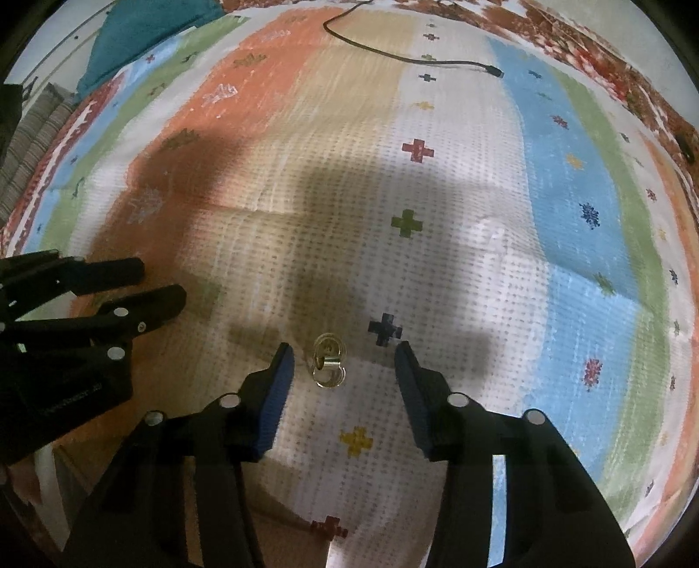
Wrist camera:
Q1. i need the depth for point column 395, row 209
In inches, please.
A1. 5.5

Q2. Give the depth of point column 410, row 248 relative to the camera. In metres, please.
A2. 0.134

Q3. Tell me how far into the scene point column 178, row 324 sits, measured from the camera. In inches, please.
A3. 5.2

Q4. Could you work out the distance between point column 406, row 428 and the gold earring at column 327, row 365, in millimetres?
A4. 48

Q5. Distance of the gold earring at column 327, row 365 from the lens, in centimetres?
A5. 12.2

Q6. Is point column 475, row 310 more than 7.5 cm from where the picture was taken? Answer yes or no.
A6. Yes.

